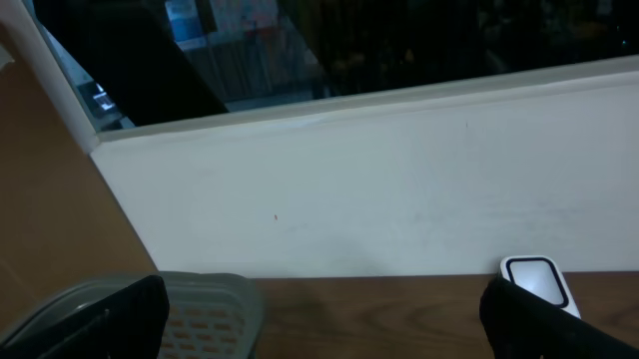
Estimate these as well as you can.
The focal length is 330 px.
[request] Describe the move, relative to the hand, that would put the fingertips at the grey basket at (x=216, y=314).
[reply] left: 4.9 inches, then down: 9.4 inches, then forward: 7.9 inches
